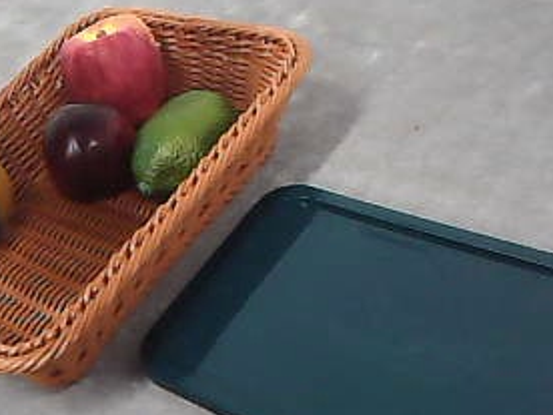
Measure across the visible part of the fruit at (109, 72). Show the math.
Actual size ≈ 6.6 cm
Edges: (66, 81), (164, 61)
Apparent size = √((164 - 66)² + (81 - 61)²) = 100 px
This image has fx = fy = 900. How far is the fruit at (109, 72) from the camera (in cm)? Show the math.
Depth = focal length · actual size / apparent size = 900 · 6.6 / 100 = 59.4 cm
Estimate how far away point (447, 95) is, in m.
0.586
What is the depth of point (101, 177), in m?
0.562
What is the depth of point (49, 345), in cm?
45.1
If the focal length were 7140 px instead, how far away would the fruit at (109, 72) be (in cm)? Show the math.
Depth = focal length · actual size / apparent size = 7140 · 6.6 / 100 = 471.2 cm
